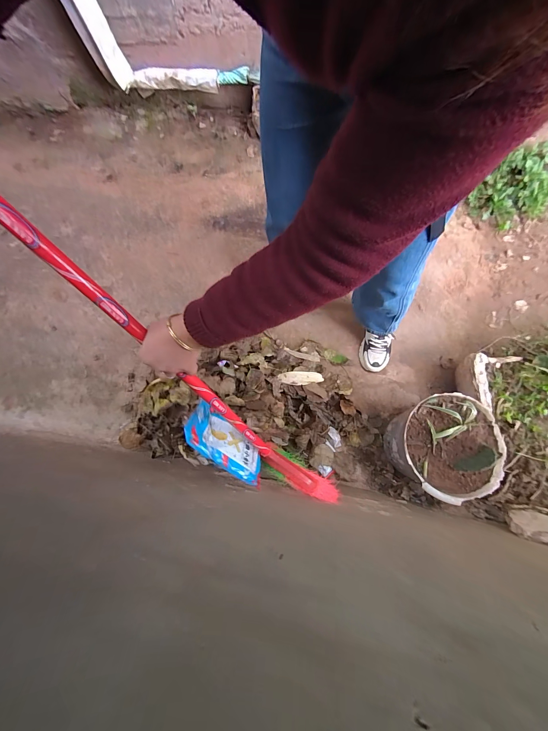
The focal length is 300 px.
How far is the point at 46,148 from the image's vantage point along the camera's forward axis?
4.427ft

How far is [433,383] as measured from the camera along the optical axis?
103.4 cm

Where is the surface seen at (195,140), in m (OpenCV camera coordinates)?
(-0.361, -1.030, 1.353)

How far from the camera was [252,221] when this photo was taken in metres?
1.214

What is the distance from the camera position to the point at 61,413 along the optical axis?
979 millimetres

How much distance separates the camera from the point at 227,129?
1339 millimetres

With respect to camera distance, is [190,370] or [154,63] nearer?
[190,370]

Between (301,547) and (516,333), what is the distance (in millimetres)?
1203

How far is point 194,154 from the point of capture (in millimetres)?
1331

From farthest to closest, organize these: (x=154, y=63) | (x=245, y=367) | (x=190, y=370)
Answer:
(x=154, y=63) > (x=245, y=367) > (x=190, y=370)

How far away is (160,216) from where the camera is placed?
1.234 meters

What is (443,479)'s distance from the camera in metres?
0.739

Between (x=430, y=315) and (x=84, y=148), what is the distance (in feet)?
5.567

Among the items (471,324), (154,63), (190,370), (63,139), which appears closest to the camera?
(190,370)

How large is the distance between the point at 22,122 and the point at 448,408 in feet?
6.844

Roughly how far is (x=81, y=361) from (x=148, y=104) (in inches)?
49.50

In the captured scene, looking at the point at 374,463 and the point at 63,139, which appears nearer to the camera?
the point at 374,463

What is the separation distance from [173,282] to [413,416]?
3.069 feet

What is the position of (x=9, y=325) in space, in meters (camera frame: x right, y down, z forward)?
(-0.965, -0.146, 1.078)

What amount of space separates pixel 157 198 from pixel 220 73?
563 millimetres

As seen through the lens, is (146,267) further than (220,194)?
No

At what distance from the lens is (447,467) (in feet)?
2.415

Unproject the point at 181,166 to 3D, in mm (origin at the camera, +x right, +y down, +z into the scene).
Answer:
(-411, -885, 1316)
